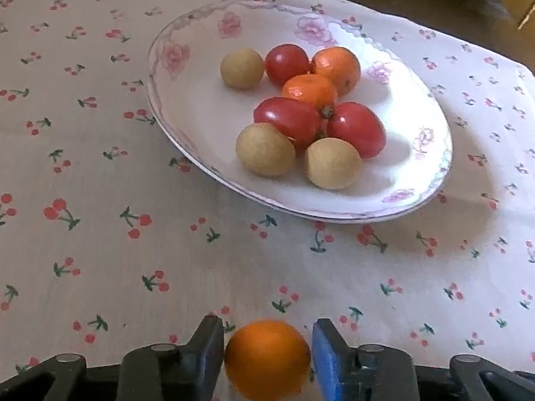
the orange at (267, 356) width (real):
2.9 centimeters
the cherry-print cloth depth:
18.3 centimeters
estimated depth of the orange at (267, 356):
13.9 centimeters
the white flowered plate depth:
23.9 centimeters
the red tomato at (352, 123) depth (from camera):
23.6 centimeters
